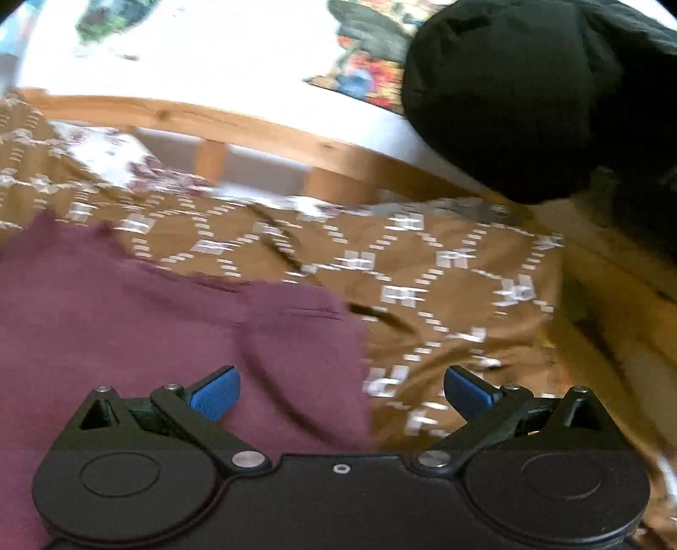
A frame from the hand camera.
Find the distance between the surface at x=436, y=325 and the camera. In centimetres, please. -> roughly 24.8 cm
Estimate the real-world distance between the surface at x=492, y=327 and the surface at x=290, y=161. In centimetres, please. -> roughly 40.5 cm
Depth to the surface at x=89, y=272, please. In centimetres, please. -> roughly 22.6 cm
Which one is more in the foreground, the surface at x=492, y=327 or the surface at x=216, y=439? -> the surface at x=216, y=439
